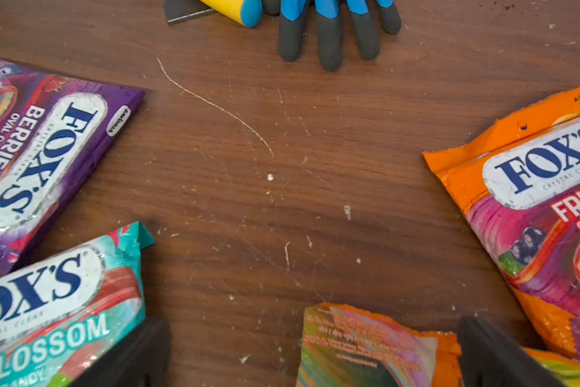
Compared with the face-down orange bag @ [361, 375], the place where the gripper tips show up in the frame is higher.
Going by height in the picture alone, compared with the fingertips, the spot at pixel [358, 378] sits lower.
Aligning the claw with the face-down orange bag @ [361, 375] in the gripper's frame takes 1 inch to the right and 3 inches down.
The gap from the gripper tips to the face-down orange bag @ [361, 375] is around 3 inches.
